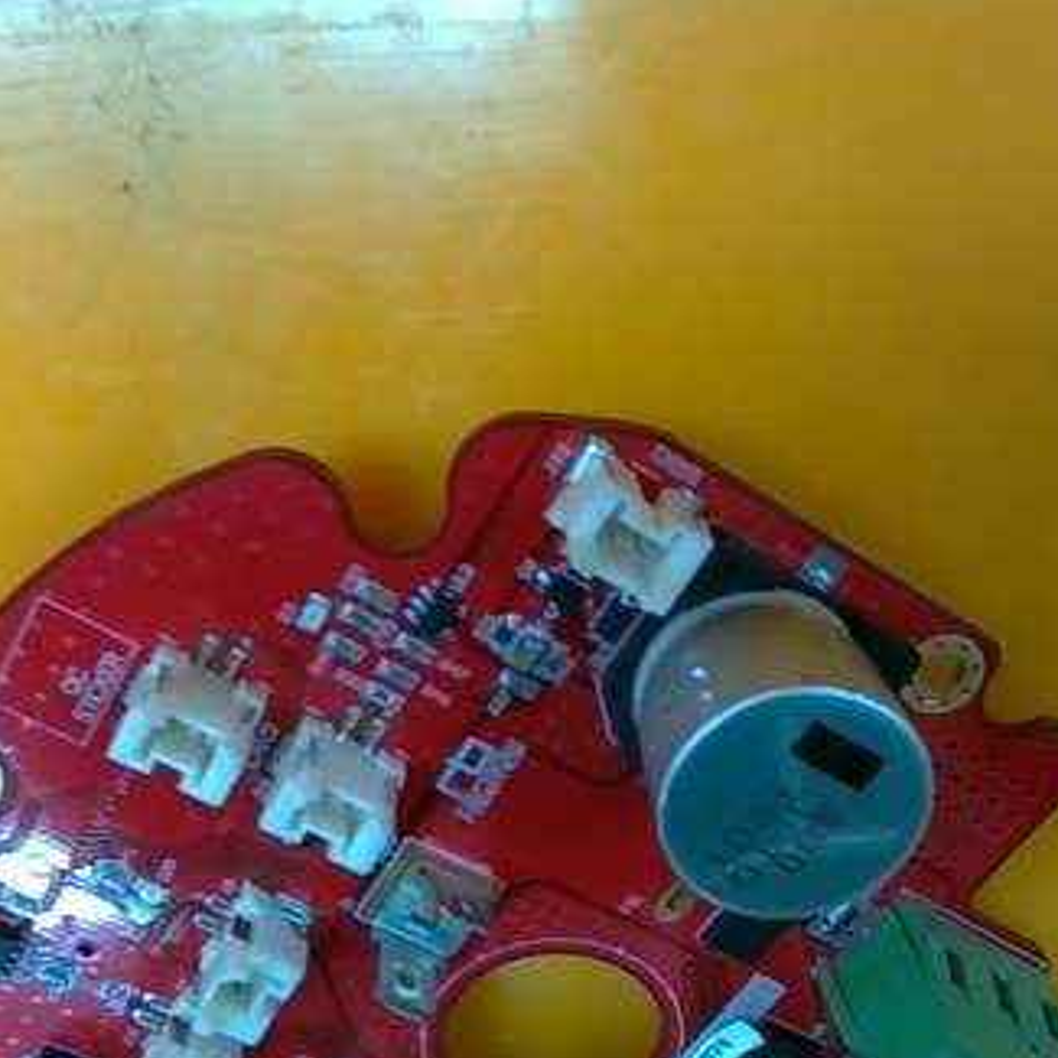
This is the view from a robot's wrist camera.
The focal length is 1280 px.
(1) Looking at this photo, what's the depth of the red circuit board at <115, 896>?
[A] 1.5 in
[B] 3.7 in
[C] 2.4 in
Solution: B
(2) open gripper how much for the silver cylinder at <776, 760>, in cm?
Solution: 1.5 cm
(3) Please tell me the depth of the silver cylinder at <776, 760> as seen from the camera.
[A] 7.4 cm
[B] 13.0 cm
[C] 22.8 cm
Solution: A
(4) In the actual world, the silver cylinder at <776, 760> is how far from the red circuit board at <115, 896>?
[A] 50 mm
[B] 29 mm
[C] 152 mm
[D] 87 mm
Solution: A
